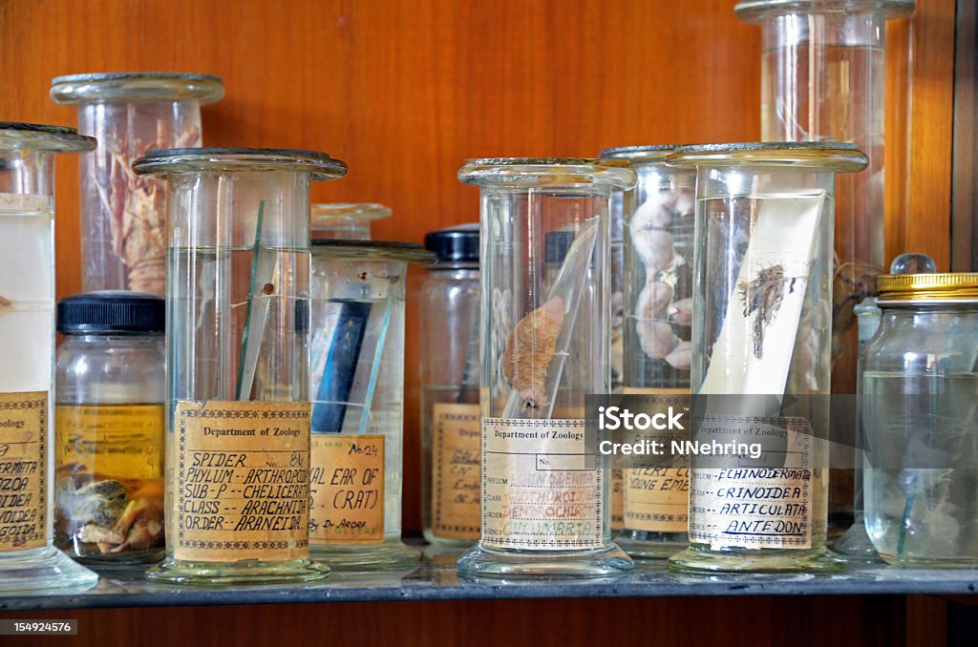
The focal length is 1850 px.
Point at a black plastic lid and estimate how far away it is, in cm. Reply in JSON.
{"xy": [112, 313], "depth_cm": 89.8}
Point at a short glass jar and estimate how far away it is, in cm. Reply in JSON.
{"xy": [451, 390], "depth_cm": 99.0}
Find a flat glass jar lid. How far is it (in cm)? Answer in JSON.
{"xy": [240, 161], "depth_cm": 84.9}
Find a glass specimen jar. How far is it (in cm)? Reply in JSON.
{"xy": [239, 363], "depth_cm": 85.1}
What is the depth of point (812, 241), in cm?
86.9
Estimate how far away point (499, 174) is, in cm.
86.8
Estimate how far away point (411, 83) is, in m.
1.04
